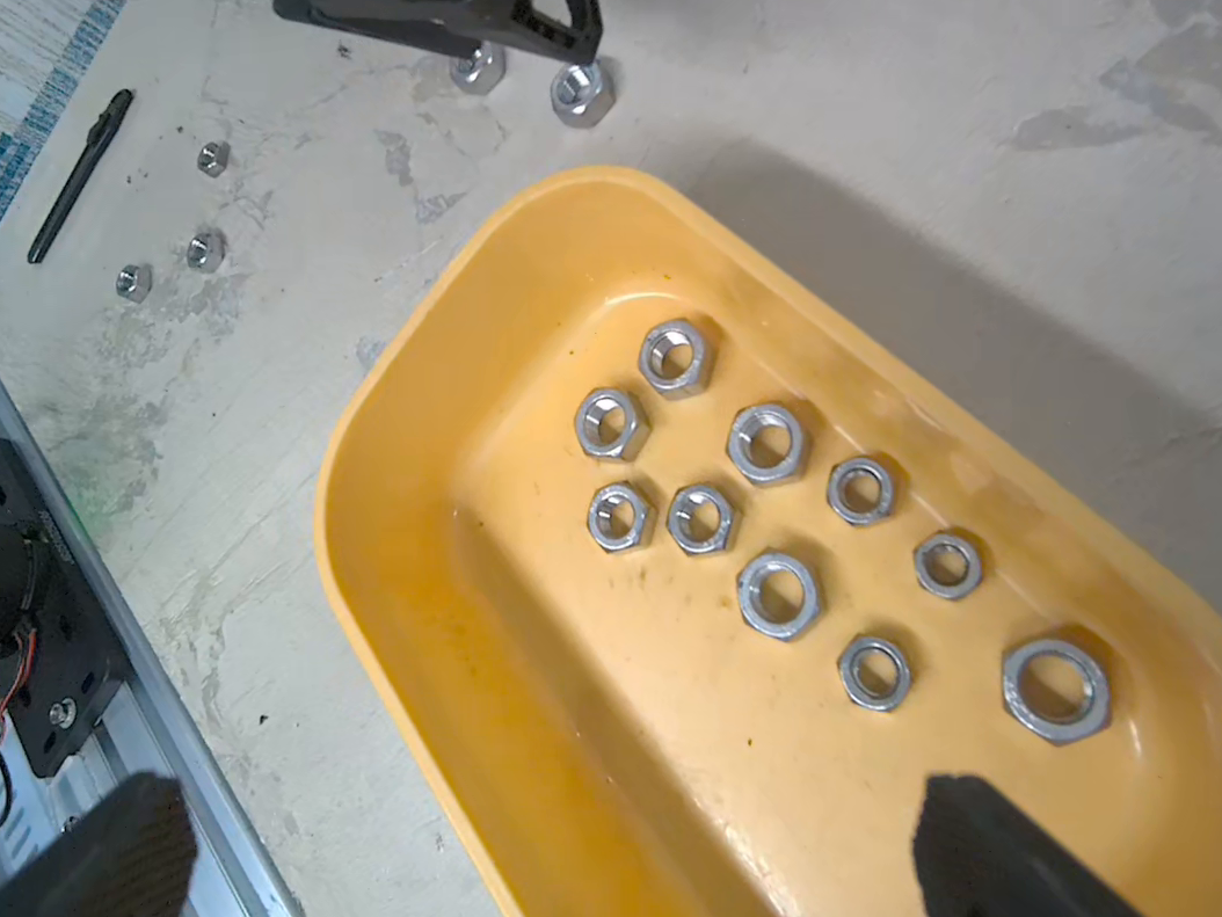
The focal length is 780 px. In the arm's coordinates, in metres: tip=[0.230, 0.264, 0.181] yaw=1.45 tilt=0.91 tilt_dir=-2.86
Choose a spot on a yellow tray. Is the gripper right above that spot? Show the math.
Yellow tray: at (676, 797)
Spot straight below the gripper: (808, 746)
Offset right in the picture ~ -0.043 m
Offset up in the picture ~ -0.015 m
Picture right, in the arm's axes = (cos(yaw), sin(yaw)) = (cos(1.45), sin(1.45)) = (0.121, 0.993)
Picture up, in the arm's axes = (-sin(yaw), cos(yaw)) = (-0.993, 0.121)
Move = offset right * picture right + offset up * picture up = -0.043 * (0.121, 0.993) + (-0.015) * (-0.993, 0.121) = (0.010, -0.045) m
Target = tip + move = (0.230, 0.264) + (0.010, -0.045) = (0.240, 0.219) m
Distance to move = sqrt(0.010**2 + (-0.045)**2) = 0.046 m
Lined up (within 0.02 m)? 0.046 >= 0.02, so no
